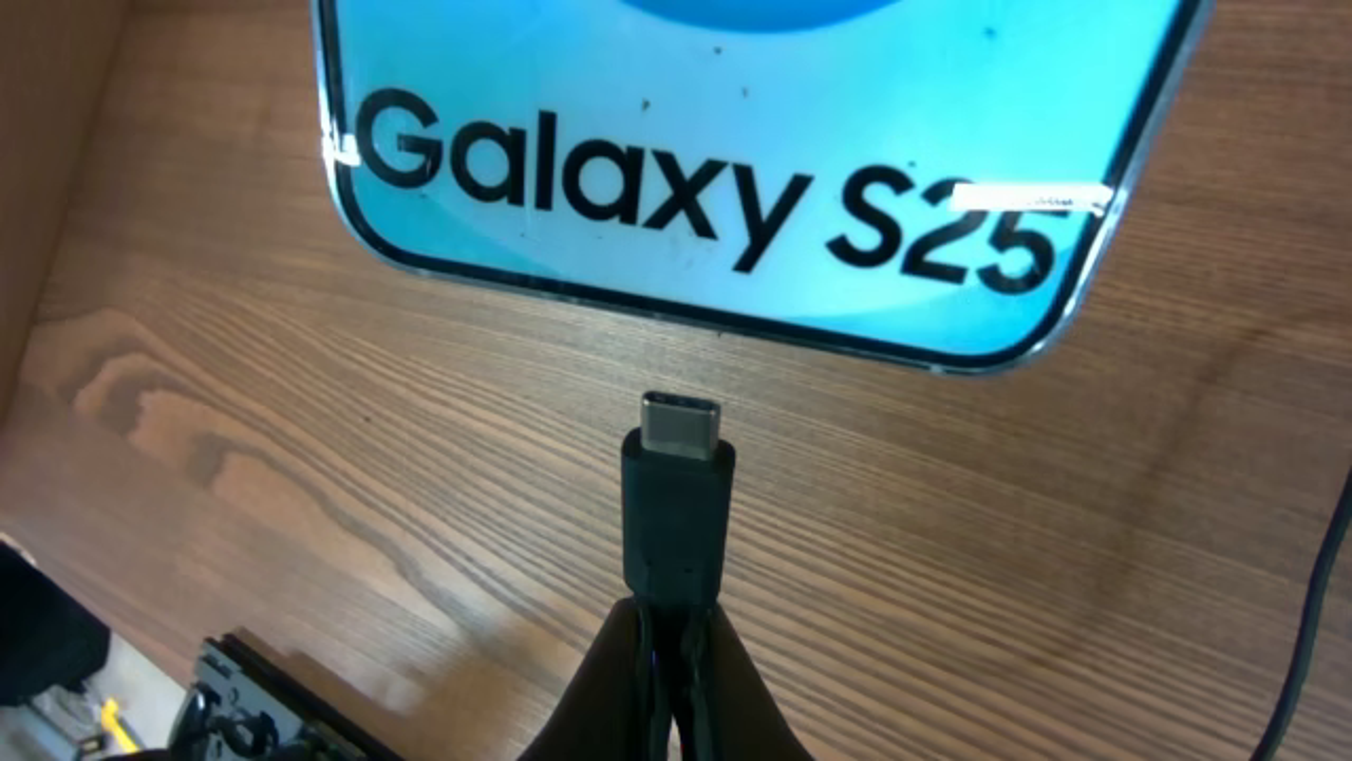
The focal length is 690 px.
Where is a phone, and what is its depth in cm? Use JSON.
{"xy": [738, 127], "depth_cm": 5.7}
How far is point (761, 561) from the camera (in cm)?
34.0
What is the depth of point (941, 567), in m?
0.306
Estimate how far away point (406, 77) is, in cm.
6.1
